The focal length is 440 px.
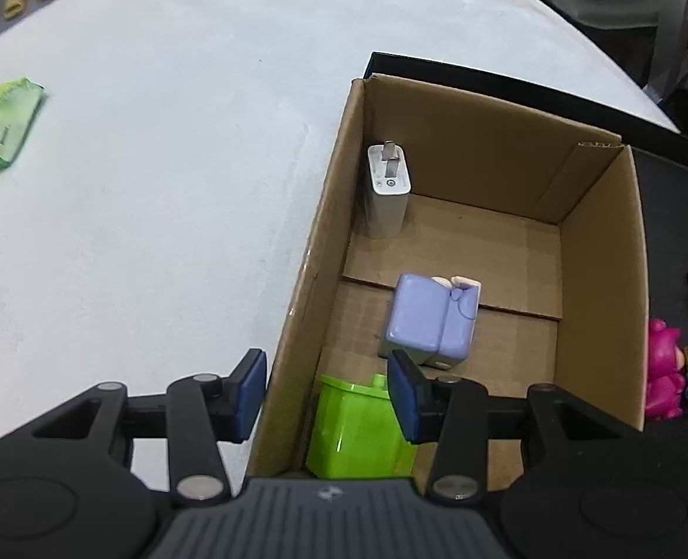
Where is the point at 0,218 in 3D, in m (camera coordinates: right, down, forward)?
(-0.298, -0.049, 0.291)

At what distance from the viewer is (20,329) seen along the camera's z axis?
0.251 m

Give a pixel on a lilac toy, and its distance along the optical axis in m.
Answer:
(430,319), 0.211 m

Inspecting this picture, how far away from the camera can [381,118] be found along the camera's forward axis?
22.3 centimetres

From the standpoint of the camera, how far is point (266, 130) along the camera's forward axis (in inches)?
12.37

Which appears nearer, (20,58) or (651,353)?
(651,353)

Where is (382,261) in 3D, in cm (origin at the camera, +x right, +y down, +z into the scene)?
(2.3, -1.1, 26.1)

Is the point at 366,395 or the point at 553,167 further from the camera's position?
the point at 553,167

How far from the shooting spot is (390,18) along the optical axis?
14.61 inches

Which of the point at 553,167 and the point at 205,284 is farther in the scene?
the point at 205,284

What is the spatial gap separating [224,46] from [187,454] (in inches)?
15.42

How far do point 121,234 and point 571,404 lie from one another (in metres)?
0.292

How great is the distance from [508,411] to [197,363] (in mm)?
197

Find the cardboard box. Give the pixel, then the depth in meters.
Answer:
(606, 275), 0.200 meters

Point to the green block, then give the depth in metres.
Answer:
[356,437], 0.182 metres

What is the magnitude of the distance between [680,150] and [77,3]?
0.714 metres

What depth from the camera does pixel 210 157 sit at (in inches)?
12.01

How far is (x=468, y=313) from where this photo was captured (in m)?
0.213

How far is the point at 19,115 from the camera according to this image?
31.5 centimetres

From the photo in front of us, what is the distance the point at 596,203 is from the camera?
0.219m
